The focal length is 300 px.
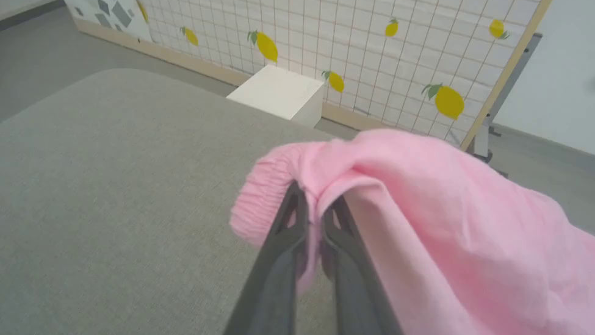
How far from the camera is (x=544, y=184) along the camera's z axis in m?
0.894

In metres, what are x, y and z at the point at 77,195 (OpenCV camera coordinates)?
(-0.272, 0.035, 0.373)

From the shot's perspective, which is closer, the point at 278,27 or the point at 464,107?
the point at 464,107

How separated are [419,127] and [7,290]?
3.036 ft

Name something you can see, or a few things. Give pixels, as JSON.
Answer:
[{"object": "garment", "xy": [461, 235]}]

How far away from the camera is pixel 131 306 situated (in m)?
0.289

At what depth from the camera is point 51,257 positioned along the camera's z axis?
321mm

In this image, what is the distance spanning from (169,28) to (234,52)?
30.5 centimetres

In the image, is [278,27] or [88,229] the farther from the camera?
[278,27]

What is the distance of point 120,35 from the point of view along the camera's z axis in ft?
4.423

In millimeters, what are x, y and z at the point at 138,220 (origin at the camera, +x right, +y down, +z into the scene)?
(-182, 61, 348)

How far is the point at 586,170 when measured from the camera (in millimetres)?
920

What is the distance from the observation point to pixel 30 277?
30.8 cm

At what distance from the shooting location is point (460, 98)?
2.607 feet

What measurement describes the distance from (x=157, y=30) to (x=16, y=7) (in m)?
1.069

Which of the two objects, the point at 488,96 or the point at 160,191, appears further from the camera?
the point at 488,96

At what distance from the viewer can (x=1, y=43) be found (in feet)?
4.738

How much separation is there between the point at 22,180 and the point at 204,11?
841 millimetres
